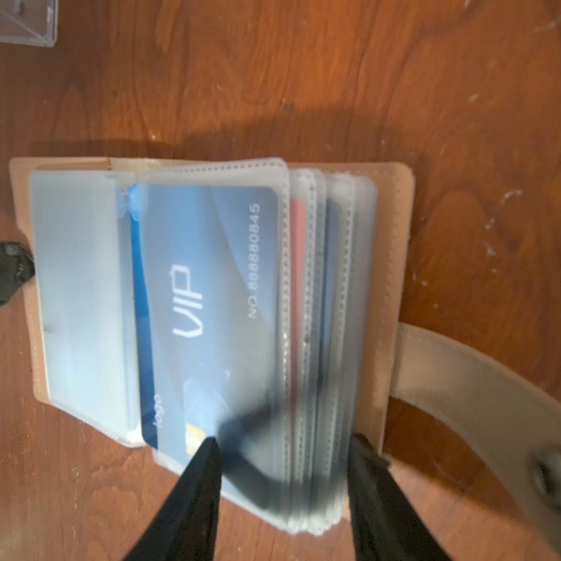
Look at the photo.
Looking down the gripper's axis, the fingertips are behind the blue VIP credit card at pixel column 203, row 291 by 1.1cm.
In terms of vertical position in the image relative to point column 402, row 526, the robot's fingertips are further up.
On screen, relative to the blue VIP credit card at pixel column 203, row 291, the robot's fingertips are lower.
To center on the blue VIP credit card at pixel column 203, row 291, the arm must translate left.
